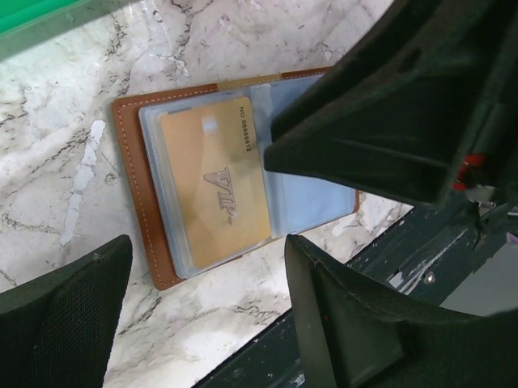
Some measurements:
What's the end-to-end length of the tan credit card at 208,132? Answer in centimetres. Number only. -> 8.6
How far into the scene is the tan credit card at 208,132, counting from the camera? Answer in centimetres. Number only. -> 18.4
